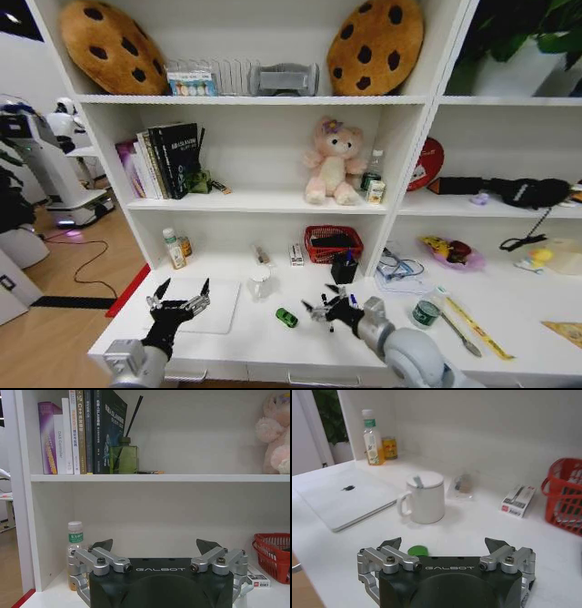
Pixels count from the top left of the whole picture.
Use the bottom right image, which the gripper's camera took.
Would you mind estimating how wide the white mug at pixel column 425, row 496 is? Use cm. 10.4 centimeters
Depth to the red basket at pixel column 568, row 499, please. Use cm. 35.6 centimeters
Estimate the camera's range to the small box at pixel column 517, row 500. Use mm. 457 millimeters
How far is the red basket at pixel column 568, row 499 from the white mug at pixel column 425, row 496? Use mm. 292 millimeters
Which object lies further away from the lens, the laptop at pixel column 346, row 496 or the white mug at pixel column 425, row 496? the laptop
